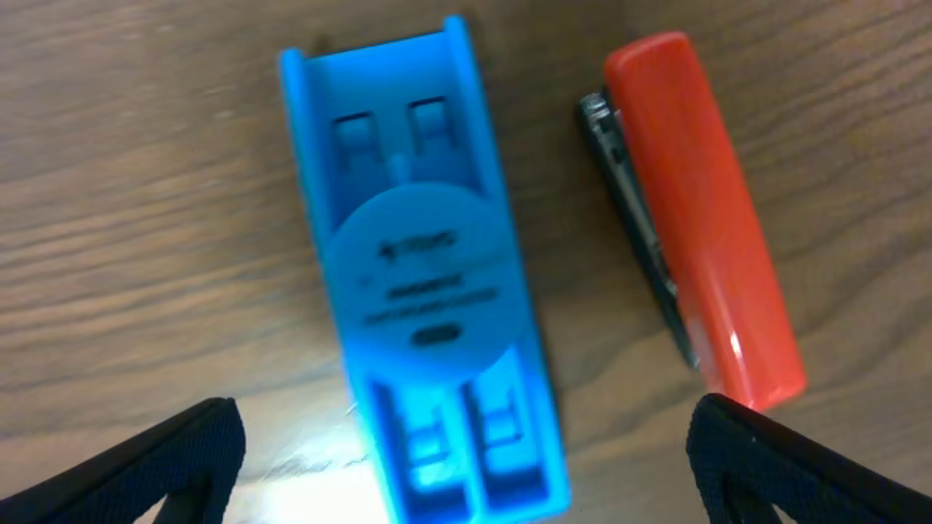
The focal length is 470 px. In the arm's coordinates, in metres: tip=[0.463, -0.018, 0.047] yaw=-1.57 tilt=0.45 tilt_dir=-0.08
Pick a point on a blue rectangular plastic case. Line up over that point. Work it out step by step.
Blue rectangular plastic case: pixel (423, 291)
Spot straight below the gripper: (456, 393)
Gap right in the picture ≈ -0.009 m
Gap up in the picture ≈ 0.027 m
Picture right, in the arm's axes = (cos(yaw), sin(yaw)) = (cos(-1.57), sin(-1.57)) = (0.001, -1.000)
Picture up, in the arm's axes = (-sin(yaw), cos(yaw)) = (1.000, 0.001)
Move = gap right * picture right + gap up * picture up = -0.009 * (0.001, -1.000) + 0.027 * (1.000, 0.001) = (0.027, 0.009) m
Goal = tip + move = (0.463, -0.018) + (0.027, 0.009) = (0.490, -0.009) m
Length of the move = sqrt(0.027^2 + 0.009^2) = 0.028 m
Lined up before moving (within 0.02 m)? 0.028 >= 0.02, so no
